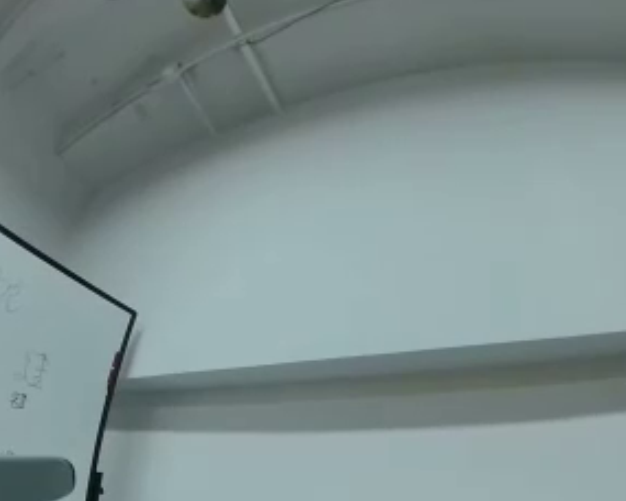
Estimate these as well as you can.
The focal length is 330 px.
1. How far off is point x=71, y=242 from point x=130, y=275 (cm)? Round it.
111 centimeters
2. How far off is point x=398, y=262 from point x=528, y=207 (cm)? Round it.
41 centimeters
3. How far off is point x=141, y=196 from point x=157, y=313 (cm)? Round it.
106 centimeters
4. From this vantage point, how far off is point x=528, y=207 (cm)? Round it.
86 centimeters
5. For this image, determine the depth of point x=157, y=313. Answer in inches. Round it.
46 inches
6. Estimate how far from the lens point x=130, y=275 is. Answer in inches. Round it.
57 inches
